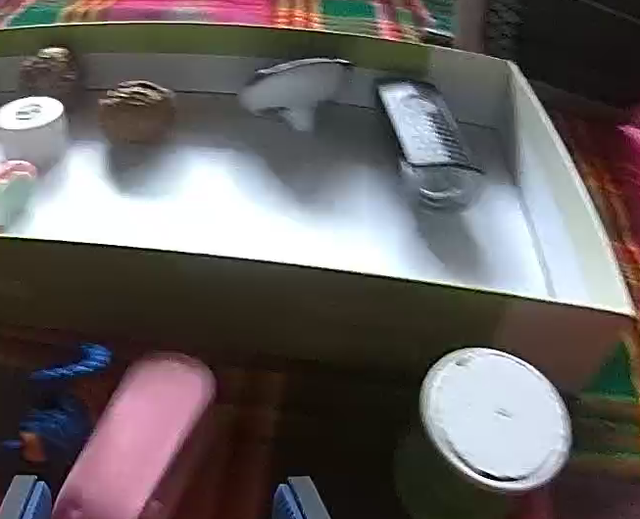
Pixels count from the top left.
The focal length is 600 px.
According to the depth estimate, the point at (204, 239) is 19.1 cm from the camera.
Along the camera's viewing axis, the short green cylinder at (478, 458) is 11.3 cm out.
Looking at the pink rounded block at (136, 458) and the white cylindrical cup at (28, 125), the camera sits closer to the pink rounded block.
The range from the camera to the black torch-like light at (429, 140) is 21.0 cm.
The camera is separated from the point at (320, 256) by 19.3 cm.
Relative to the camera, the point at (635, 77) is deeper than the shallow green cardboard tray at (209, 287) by 12.5 cm.
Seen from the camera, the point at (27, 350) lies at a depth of 15.1 cm.
